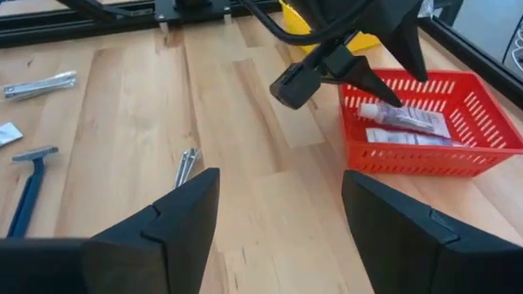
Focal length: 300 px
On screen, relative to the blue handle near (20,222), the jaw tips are higher.
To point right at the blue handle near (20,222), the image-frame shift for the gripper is down.
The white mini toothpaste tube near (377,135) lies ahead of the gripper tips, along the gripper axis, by 20.7 centimetres.
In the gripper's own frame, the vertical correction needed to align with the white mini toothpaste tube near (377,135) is 6.6 centimetres down.
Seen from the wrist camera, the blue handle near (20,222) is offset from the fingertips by 21.9 centimetres to the left.
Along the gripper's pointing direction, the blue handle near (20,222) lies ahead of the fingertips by 11.9 centimetres.
